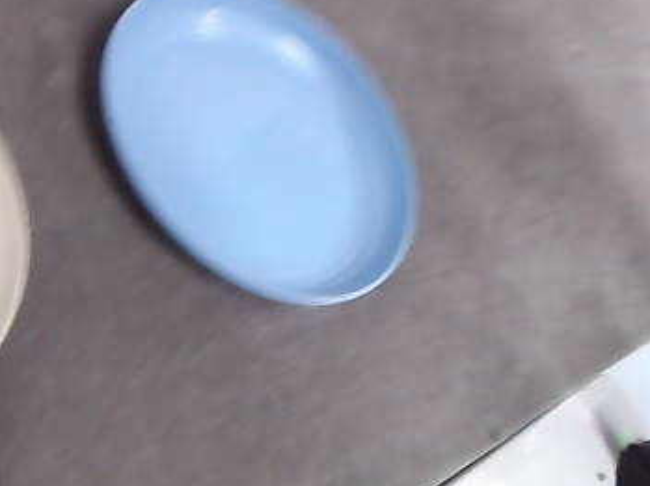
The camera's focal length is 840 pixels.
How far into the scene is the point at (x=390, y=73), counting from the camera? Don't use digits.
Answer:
Sixty centimetres
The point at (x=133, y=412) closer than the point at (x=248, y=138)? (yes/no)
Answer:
Yes
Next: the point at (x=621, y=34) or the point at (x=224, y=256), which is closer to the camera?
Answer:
The point at (x=224, y=256)
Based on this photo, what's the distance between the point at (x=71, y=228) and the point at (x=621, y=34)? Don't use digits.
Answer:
Sixty-six centimetres
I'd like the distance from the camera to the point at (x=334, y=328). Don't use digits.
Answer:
Forty-seven centimetres
